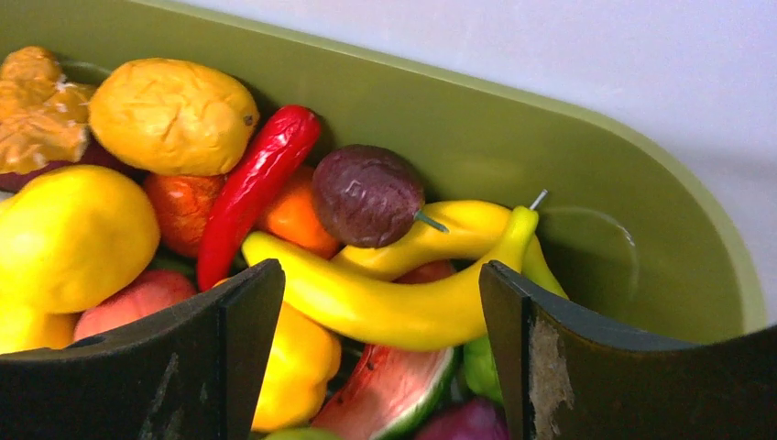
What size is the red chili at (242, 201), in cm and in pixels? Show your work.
True size ≈ 11.3 cm
Endpoints: (197, 271), (305, 108)
Size in pixels = √((305 - 197)² + (271 - 108)²) = 196 px
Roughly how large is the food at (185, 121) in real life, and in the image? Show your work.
True size ≈ 7.8 cm
Endpoints: (94, 93), (247, 140)
Size in pixels = √((247 - 94)² + (140 - 93)²) = 160 px
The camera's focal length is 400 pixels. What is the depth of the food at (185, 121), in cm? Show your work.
Depth = focal length × true size / size in pixels = 400 × 7.8 / 160 = 19.5 cm
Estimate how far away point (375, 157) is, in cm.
20.4
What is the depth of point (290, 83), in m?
0.205
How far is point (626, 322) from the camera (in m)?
0.192
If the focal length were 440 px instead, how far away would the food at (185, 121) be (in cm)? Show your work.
Depth = focal length × true size / size in pixels = 440 × 7.8 / 160 = 21.4 cm
